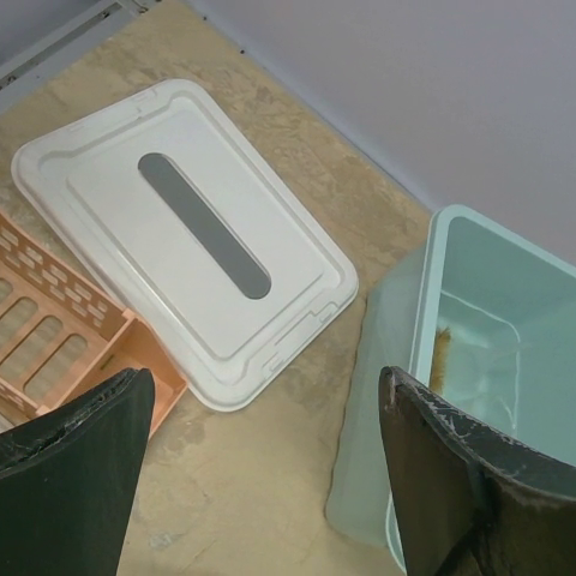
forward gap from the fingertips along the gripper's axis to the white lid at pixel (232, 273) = 0.250 metres
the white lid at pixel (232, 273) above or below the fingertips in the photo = above
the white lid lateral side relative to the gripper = left
